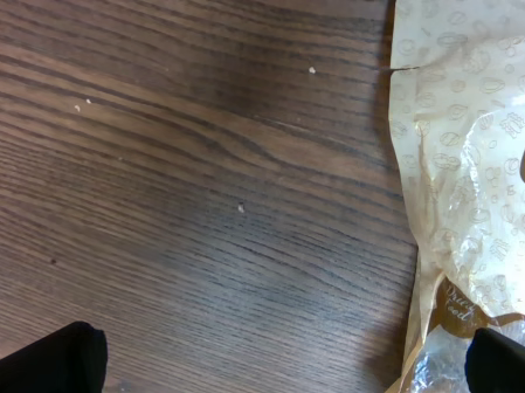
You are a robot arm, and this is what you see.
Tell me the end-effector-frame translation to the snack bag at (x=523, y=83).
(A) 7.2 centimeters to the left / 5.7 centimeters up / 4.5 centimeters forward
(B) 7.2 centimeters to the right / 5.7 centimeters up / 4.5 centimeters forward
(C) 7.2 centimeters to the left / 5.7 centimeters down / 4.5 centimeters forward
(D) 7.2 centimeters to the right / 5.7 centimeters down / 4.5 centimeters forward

B

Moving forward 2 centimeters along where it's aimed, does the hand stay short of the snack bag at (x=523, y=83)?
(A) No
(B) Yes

B

